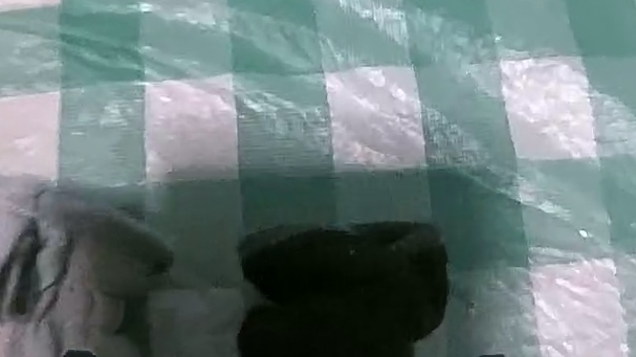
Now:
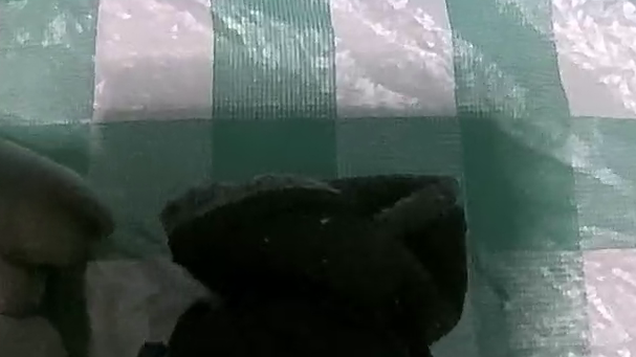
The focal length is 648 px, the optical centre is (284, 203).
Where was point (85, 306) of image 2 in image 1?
[149, 325]
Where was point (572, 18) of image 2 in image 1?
[518, 81]
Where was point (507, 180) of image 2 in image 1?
[467, 215]
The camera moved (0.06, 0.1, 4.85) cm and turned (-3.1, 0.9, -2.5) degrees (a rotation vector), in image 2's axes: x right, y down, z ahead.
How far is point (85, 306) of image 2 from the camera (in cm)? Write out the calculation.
In image 1: (149, 325)
Lens distortion: too large to triangulate
Depth: about 14.3 cm
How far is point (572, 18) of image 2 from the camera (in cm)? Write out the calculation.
In image 1: (518, 81)
Lens distortion: too large to triangulate
Depth: about 15.5 cm
